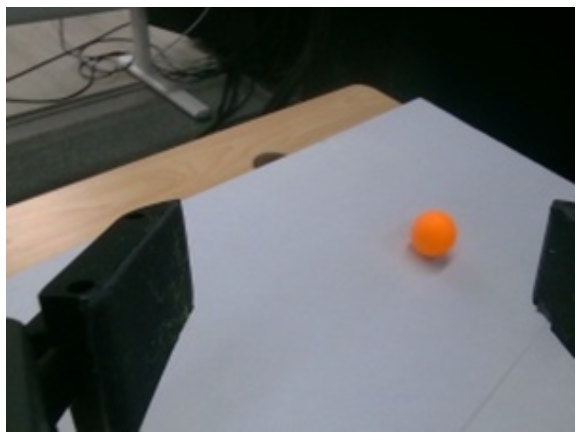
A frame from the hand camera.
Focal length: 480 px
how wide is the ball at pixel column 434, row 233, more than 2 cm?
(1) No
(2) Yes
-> (2)
